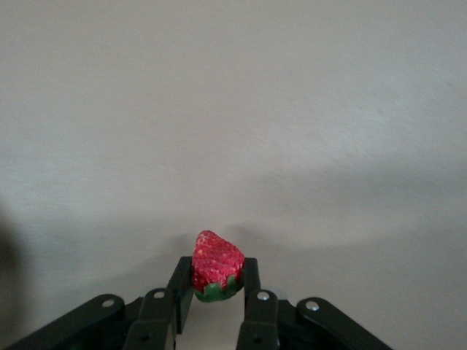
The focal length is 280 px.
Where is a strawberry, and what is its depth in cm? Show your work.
Location: (217, 262)
Edge pixels: (218, 235), (218, 300)
Size in pixels = 300 - 235 = 65 px
True size ≈ 3.3 cm
Distance = focal length × true size / size in pixels = 280 × 3.3 / 65 = 14.2 cm
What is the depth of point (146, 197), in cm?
19.0
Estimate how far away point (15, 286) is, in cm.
18.1
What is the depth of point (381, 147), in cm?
20.3
